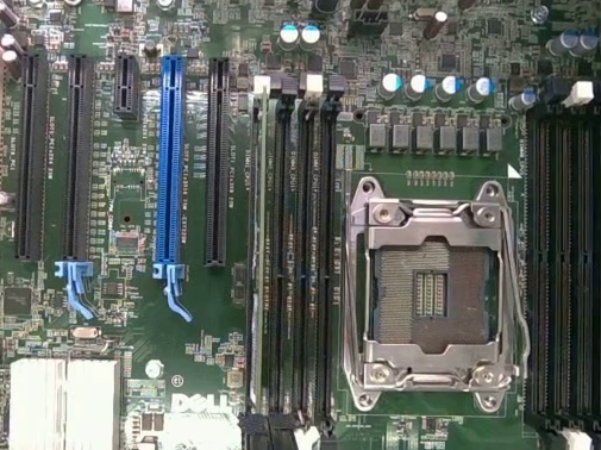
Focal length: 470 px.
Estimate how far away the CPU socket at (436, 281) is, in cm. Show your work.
Physical size ≈ 8.3 cm
Opposite edges: (435, 391), (438, 200)
Apparent size = sqrt((438 - 435)^2 + (391 - 200)^2) = 191 px
Depth = focal length * physical size / apparent size = 470 * 8.3 / 191 = 20.4 cm
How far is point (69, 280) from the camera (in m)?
0.192
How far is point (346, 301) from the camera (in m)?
0.206
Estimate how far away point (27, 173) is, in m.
0.203
